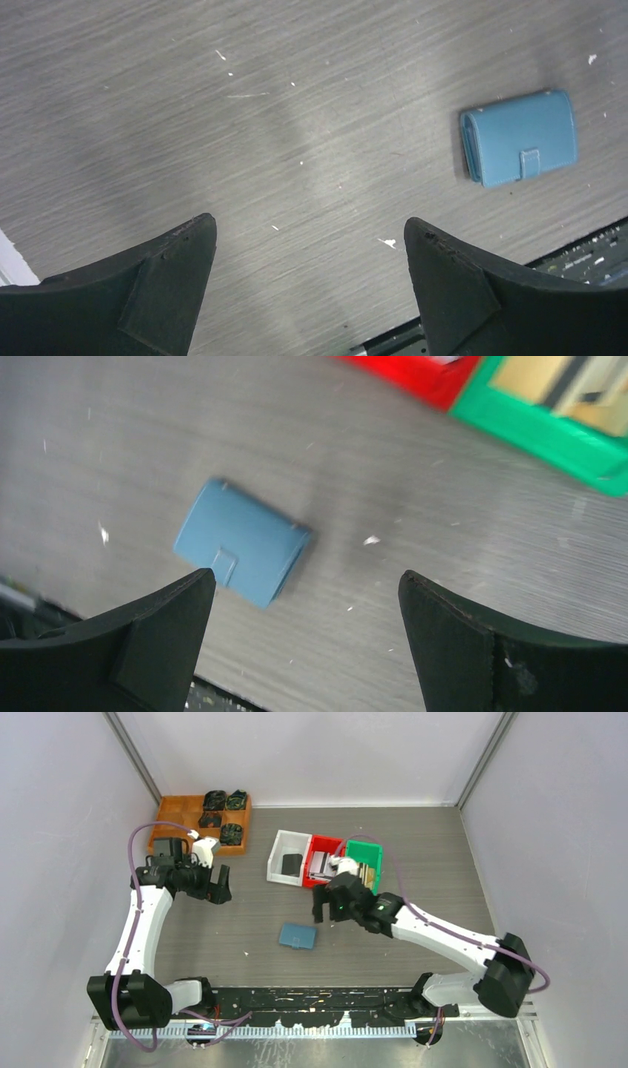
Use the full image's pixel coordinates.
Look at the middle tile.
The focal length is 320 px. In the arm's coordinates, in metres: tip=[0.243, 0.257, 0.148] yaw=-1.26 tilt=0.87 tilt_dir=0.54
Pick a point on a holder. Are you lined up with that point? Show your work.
Holder: at (243, 541)
Going straight down, the gripper lands at: (345, 553)
Error right in the picture ≈ -0.085 m
Error up in the picture ≈ 0.011 m
Picture right, in the arm's axes = (cos(yaw), sin(yaw)) = (cos(-1.26), sin(-1.26)) = (0.306, -0.952)
Picture up, in the arm's axes = (-sin(yaw), cos(yaw)) = (0.952, 0.306)
Move = error right × picture right + error up × picture up = -0.085 × (0.306, -0.952) + 0.011 × (0.952, 0.306) = (-0.016, 0.084) m
New position = tip + move = (0.243, 0.257) + (-0.016, 0.084) = (0.227, 0.341) m
Length of the move = √((-0.016)² + 0.084²) = 0.086 m
Lined up (within 0.02 m)? 0.086 ≥ 0.02, so no
